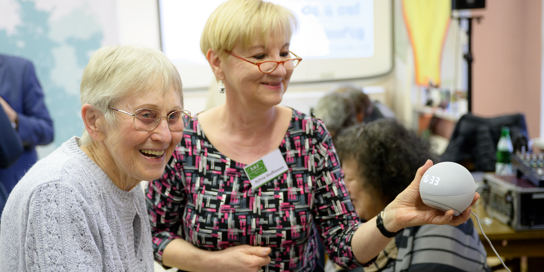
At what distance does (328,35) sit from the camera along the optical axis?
540 cm

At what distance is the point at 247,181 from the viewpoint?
1330 millimetres

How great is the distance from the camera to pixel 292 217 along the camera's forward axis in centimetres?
130

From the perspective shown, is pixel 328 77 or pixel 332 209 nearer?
pixel 332 209

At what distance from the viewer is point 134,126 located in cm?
95

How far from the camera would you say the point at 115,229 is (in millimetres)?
1006

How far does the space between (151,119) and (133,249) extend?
0.38 m

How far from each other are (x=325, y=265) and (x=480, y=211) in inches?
38.5

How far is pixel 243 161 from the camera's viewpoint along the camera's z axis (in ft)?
4.47

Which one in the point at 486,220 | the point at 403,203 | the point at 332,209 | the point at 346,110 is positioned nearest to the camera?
the point at 403,203

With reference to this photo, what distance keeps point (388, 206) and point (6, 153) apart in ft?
5.58

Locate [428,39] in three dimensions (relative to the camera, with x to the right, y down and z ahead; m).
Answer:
(1.96, -1.21, 5.12)

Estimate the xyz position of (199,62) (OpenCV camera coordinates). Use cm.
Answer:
(-93, -93, 521)

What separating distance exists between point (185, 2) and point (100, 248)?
4.60 meters

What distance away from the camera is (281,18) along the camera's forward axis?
128 cm

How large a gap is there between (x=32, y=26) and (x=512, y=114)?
437 centimetres

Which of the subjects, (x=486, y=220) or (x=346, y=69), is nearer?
(x=486, y=220)

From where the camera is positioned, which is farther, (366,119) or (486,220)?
(366,119)

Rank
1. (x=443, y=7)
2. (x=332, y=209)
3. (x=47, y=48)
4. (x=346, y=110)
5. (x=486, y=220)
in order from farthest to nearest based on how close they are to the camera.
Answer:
(x=443, y=7) → (x=47, y=48) → (x=346, y=110) → (x=486, y=220) → (x=332, y=209)

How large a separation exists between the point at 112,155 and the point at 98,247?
0.22 meters

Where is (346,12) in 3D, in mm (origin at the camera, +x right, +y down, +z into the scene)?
(970, -1616, 5359)

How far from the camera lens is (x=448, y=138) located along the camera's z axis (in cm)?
528

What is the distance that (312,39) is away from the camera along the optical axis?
536 centimetres
